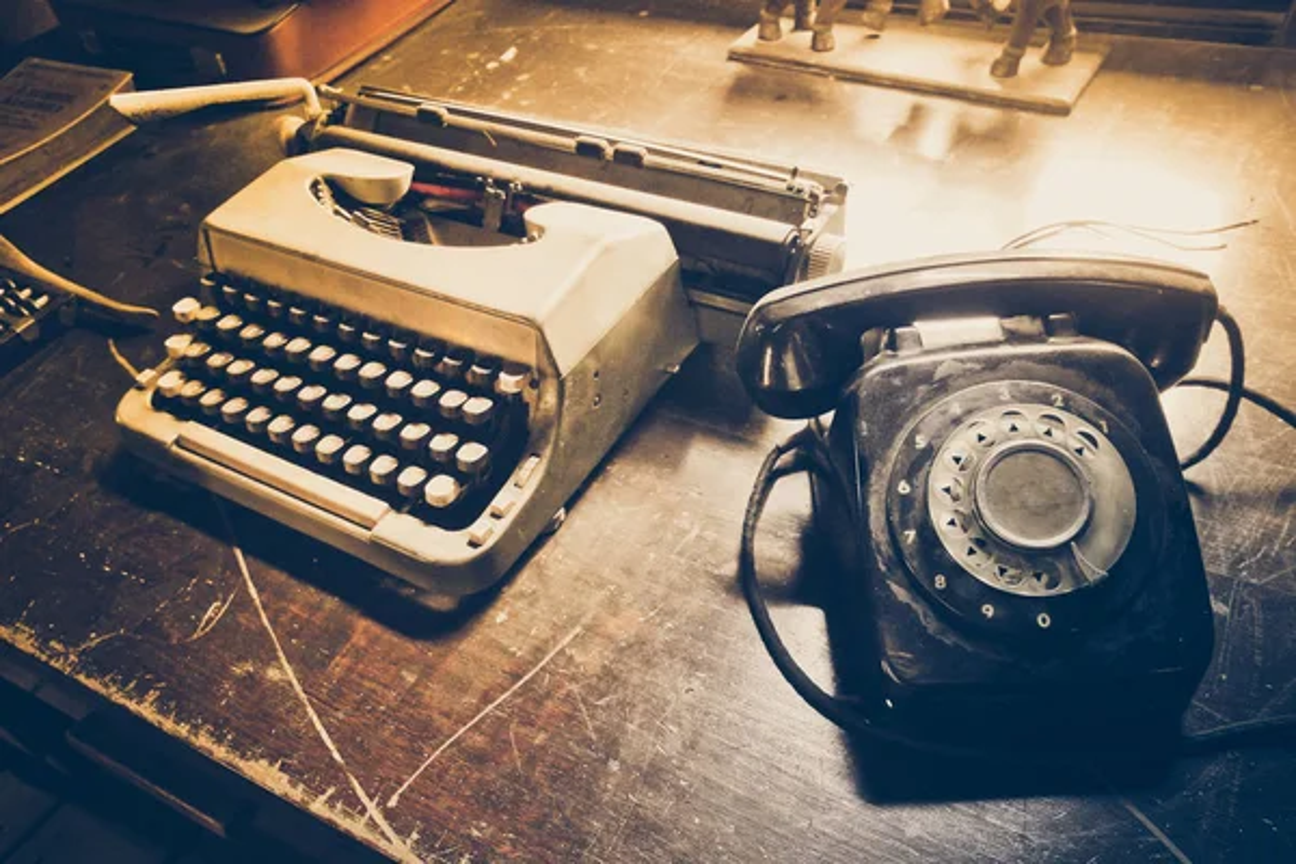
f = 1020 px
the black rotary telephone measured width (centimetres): 22.8
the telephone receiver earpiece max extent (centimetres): 22.3
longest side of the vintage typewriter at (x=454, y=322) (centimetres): 41.3
